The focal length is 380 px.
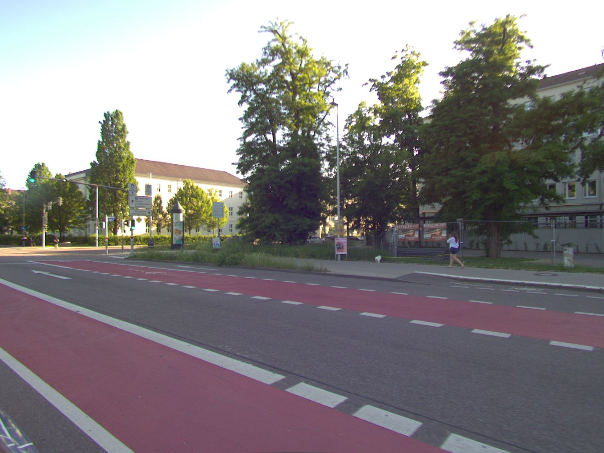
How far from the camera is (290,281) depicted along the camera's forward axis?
42.1ft

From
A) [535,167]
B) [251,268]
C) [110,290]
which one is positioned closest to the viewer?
[110,290]

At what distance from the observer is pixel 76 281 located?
12155 mm

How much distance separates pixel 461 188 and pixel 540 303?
15.7 meters

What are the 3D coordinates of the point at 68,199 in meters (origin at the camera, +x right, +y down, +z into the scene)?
(-37.13, -4.14, 59.10)

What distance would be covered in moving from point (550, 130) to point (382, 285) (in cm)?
1741

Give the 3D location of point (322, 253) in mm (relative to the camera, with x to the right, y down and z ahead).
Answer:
(1203, 1580, 22626)

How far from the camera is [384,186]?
72.0 feet

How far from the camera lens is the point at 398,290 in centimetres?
1082

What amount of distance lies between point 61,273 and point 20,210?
192ft

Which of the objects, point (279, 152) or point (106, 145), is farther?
point (106, 145)

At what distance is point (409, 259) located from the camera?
767 inches

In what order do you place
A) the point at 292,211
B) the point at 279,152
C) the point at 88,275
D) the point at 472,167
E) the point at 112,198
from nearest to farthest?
the point at 88,275 → the point at 472,167 → the point at 279,152 → the point at 292,211 → the point at 112,198

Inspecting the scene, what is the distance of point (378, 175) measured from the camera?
21594 mm

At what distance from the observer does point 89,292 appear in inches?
381

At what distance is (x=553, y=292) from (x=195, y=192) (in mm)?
66070

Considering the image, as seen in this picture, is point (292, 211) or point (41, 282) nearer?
point (41, 282)

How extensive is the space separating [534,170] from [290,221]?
55.4 feet

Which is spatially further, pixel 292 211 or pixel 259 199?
pixel 292 211

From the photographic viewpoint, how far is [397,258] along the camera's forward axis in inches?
782

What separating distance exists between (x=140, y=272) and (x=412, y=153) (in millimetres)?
32136

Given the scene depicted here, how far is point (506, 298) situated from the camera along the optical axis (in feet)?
30.2

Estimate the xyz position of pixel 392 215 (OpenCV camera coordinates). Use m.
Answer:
(5.96, -0.70, 25.03)
